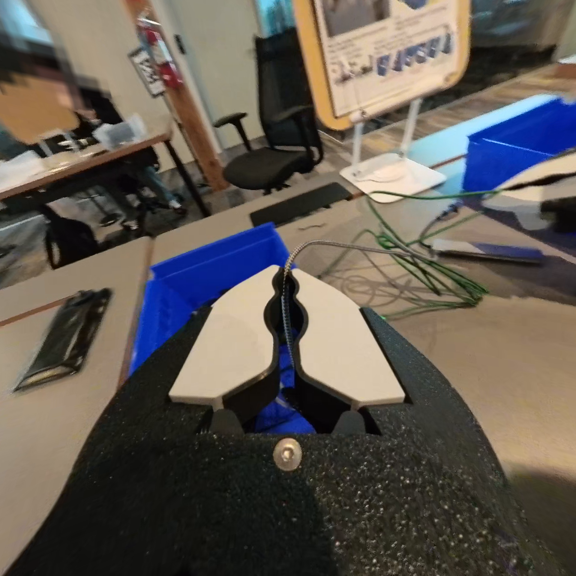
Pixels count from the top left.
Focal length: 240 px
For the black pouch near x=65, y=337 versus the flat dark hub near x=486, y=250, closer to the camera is the flat dark hub.
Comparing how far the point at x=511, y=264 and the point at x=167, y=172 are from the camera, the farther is the point at x=167, y=172.
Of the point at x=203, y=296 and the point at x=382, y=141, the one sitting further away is the point at x=382, y=141.
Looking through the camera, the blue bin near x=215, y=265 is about 16.3 inches away.
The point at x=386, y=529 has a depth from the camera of 1.6 inches.
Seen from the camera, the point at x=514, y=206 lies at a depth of 10.9 inches.
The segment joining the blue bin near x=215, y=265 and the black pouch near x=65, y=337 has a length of 12.1 inches.
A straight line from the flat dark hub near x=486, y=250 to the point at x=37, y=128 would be 82.0 inches long.
